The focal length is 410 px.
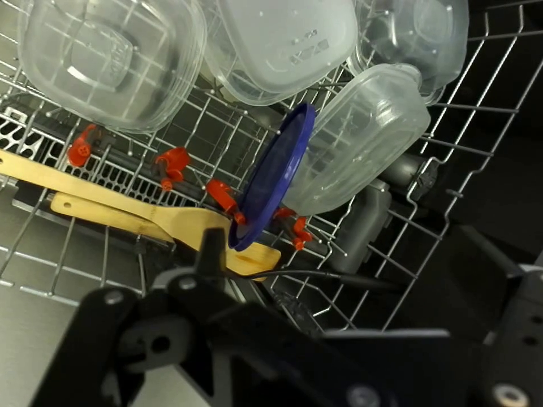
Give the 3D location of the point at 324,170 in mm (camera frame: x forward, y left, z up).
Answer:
(476, -60, 38)

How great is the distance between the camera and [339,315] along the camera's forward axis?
1.937ft

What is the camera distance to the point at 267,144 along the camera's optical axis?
573mm

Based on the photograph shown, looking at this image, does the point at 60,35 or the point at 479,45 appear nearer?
the point at 60,35

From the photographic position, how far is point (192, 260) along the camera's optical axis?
56.0 centimetres

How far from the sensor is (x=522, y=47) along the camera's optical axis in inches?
20.36

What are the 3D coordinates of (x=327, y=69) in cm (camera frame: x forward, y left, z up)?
(46.9, -6.2, 15.1)

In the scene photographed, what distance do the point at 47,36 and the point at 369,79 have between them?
0.32 metres

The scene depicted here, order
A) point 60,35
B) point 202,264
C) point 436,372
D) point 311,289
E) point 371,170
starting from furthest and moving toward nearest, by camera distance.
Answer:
1. point 311,289
2. point 371,170
3. point 60,35
4. point 202,264
5. point 436,372

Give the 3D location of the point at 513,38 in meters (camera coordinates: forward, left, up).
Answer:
(0.515, -0.296, 0.202)

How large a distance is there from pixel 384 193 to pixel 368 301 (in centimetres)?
14.8

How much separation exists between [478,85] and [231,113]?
1.057ft

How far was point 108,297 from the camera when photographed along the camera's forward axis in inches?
4.13

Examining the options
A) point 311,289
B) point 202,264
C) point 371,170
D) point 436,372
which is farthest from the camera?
point 311,289

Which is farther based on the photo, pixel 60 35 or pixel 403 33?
pixel 403 33

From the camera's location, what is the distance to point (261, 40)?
422mm

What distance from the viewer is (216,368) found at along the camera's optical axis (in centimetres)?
9.7

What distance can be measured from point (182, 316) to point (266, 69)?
1.195 ft

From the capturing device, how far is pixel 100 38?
16.03 inches

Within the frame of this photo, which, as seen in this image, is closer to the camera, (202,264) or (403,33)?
(202,264)

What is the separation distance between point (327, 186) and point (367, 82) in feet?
0.40

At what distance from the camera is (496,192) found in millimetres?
471

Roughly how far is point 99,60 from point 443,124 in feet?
1.43
